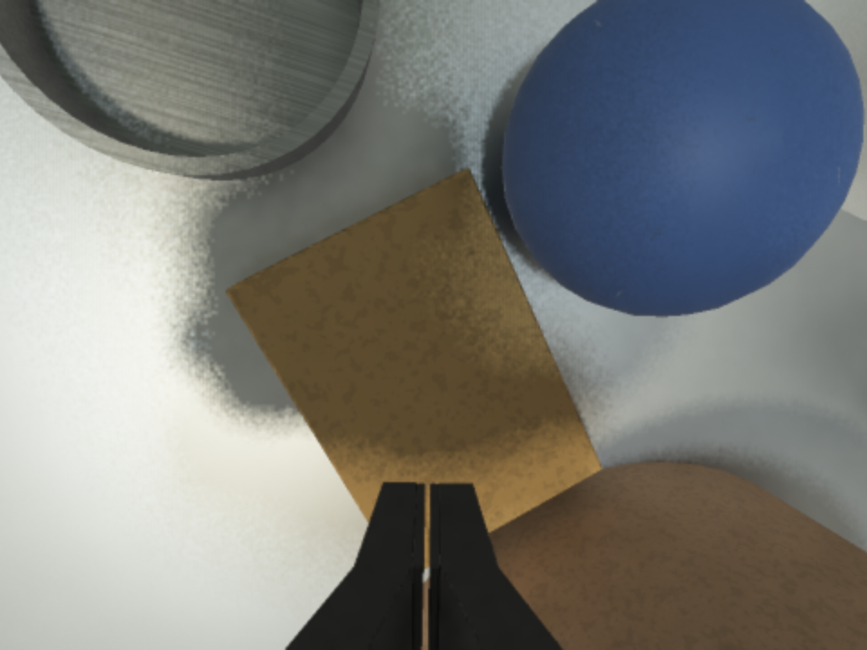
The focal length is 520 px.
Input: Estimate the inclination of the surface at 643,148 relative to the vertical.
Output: 53°
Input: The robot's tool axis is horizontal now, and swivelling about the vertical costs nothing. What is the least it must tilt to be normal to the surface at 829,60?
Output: 65°
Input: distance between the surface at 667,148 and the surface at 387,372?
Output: 78 mm
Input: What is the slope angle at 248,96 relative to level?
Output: 0°
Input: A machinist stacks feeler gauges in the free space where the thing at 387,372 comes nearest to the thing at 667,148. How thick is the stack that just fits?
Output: 5 mm
